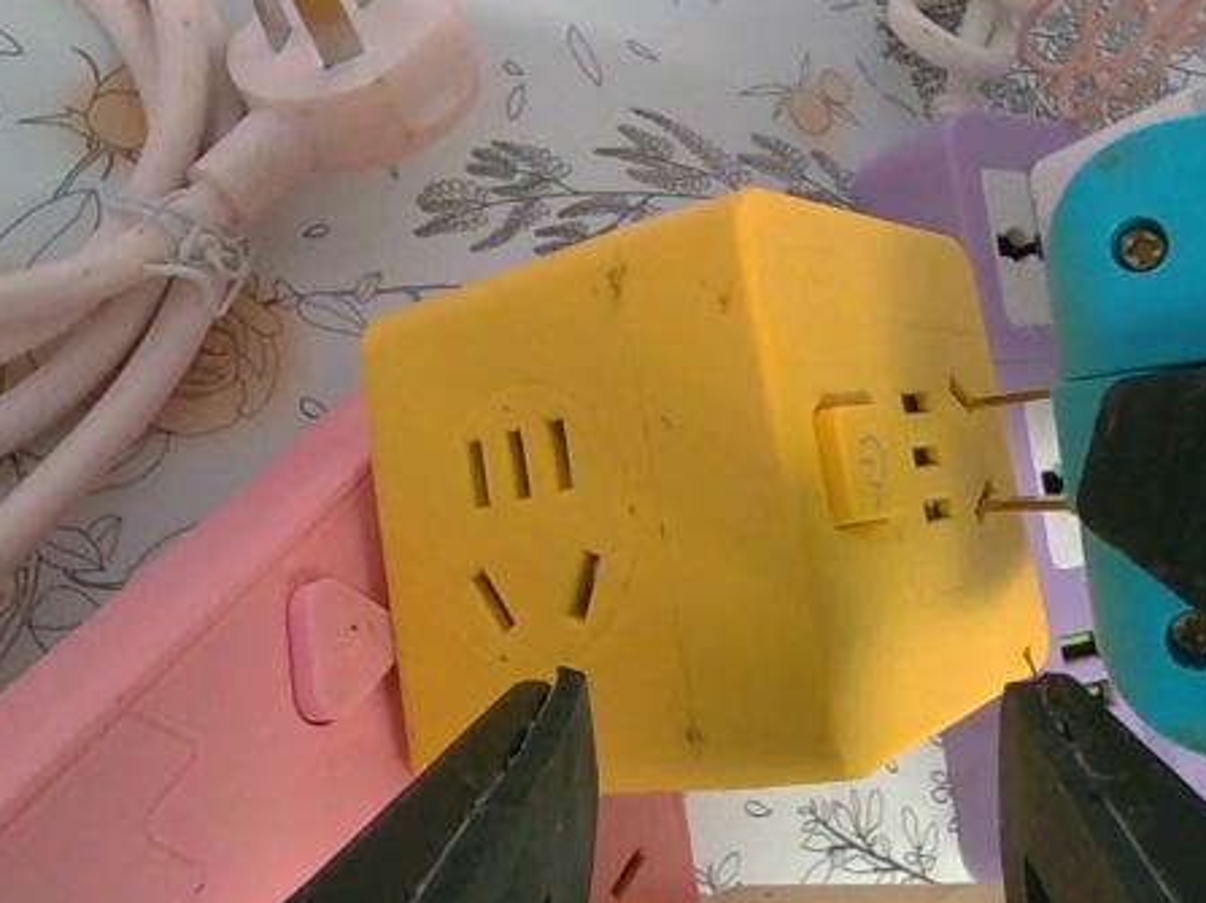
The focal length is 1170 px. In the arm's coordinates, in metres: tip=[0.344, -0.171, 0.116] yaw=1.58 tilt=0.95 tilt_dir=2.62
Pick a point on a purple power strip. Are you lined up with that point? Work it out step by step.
Purple power strip: at (948, 181)
Where the gripper would land, going straight down: (651, 741)
Gap right in the picture: about 0.093 m
Gap up in the picture: about 0.108 m
Picture right, in the arm's axes = (cos(yaw), sin(yaw)) = (cos(1.58), sin(1.58)) = (-0.009, 1.000)
Picture up, in the arm's axes = (-sin(yaw), cos(yaw)) = (-1.000, -0.009)
Move = gap right * picture right + gap up * picture up = 0.093 * (-0.009, 1.000) + 0.108 * (-1.000, -0.009) = (-0.109, 0.092) m
New position = tip + move = (0.344, -0.171) + (-0.109, 0.092) = (0.235, -0.079) m
Length of the move = sqrt((-0.109)^2 + 0.092^2) = 0.143 m
Lined up (within 0.02 m)? 0.143 >= 0.02, so no
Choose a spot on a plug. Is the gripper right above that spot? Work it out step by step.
Plug: at (352, 60)
Where the gripper would land, going straight down: (651, 741)
Gap right in the picture: about -0.026 m
Gap up in the picture: about 0.096 m
Picture right, in the arm's axes = (cos(yaw), sin(yaw)) = (cos(1.58), sin(1.58)) = (-0.009, 1.000)
Picture up, in the arm's axes = (-sin(yaw), cos(yaw)) = (-1.000, -0.009)
Move = gap right * picture right + gap up * picture up = -0.026 * (-0.009, 1.000) + 0.096 * (-1.000, -0.009) = (-0.096, -0.027) m
New position = tip + move = (0.344, -0.171) + (-0.096, -0.027) = (0.248, -0.198) m
Length of the move = sqrt((-0.096)^2 + (-0.027)^2) = 0.100 m
Lined up (within 0.02 m)? 0.100 >= 0.02, so no
